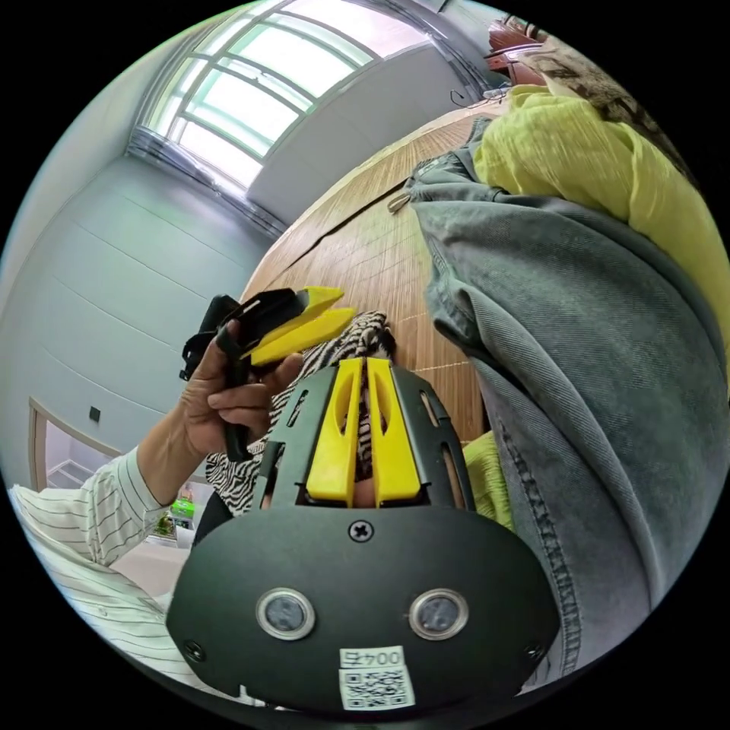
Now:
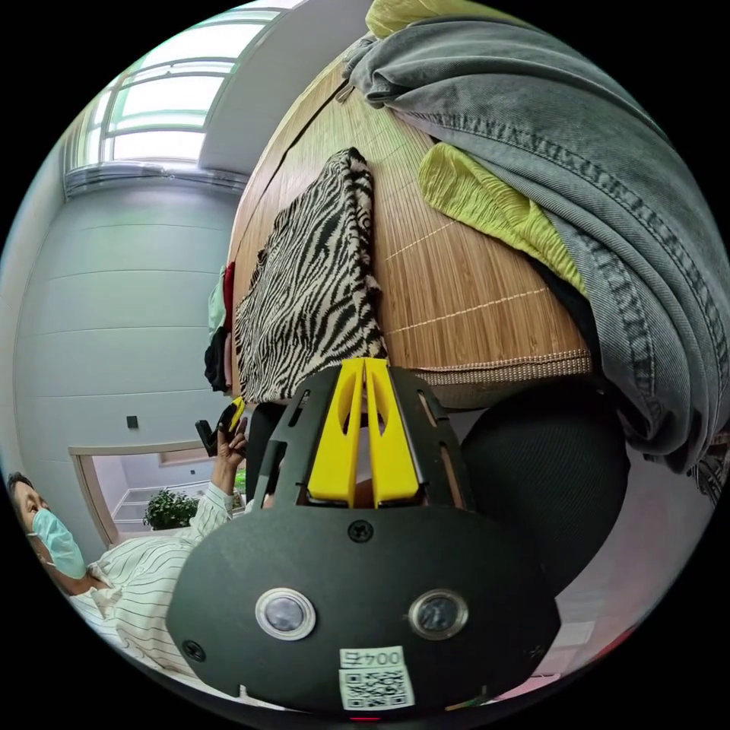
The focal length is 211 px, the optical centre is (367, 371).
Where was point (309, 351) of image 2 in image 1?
hidden
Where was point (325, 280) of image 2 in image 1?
hidden
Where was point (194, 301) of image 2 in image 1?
[192, 327]
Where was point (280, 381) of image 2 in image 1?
hidden
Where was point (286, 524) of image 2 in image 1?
on the gripper
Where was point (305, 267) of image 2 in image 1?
hidden
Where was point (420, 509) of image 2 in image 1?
on the gripper
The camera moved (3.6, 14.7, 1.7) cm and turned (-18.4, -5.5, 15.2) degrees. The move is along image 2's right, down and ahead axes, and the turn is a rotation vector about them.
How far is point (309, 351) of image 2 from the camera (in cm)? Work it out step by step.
Match in image 1: hidden, so can't triangulate
Estimated depth ≈ 23.6 cm
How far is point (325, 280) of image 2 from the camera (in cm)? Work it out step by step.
Match in image 1: hidden, so can't triangulate
Estimated depth ≈ 19.9 cm
